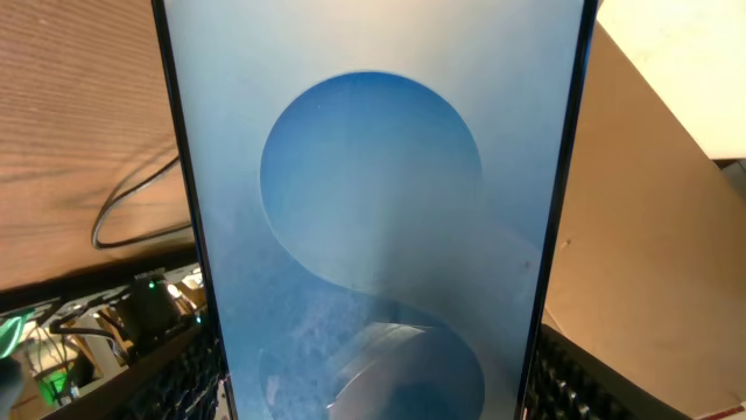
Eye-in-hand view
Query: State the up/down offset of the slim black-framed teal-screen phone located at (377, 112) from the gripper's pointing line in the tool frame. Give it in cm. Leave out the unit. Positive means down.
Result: -5.8
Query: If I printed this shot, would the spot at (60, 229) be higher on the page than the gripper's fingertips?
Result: yes
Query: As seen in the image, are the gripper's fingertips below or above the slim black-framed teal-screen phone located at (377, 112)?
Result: below
